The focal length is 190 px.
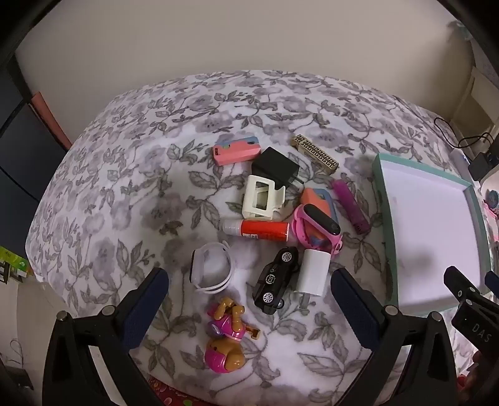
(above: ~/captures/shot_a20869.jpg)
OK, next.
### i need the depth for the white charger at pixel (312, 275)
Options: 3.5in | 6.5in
6.5in

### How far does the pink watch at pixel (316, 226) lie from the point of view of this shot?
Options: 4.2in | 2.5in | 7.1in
7.1in

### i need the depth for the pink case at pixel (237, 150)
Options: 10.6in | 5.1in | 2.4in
10.6in

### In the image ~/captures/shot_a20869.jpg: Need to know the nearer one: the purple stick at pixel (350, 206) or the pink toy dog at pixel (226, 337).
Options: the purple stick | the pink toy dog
the pink toy dog

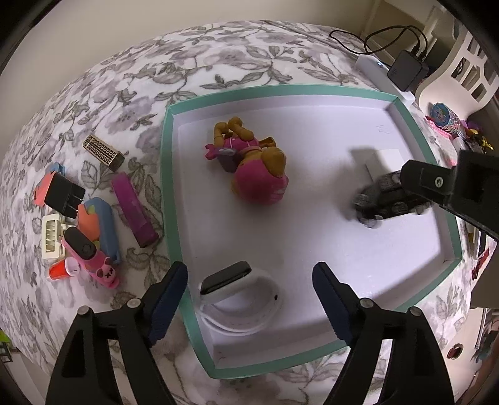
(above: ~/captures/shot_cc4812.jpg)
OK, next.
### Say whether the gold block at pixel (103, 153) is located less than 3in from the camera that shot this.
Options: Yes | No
No

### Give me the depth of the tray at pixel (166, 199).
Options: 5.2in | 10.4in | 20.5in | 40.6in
5.2in

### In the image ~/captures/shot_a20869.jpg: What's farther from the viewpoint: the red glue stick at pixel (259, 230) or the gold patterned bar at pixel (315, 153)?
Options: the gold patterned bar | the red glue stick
the gold patterned bar

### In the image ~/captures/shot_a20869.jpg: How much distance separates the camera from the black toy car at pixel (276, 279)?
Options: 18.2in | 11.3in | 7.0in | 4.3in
7.0in

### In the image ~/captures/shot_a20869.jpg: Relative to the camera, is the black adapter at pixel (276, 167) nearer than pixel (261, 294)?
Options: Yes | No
No

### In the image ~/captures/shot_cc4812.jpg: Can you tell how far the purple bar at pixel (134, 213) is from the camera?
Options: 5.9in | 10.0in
5.9in

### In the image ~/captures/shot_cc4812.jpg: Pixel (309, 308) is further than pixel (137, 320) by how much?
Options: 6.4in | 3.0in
3.0in

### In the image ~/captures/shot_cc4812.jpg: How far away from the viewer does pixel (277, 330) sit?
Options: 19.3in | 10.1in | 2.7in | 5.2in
5.2in

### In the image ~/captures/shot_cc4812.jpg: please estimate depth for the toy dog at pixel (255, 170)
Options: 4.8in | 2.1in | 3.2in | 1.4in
4.8in

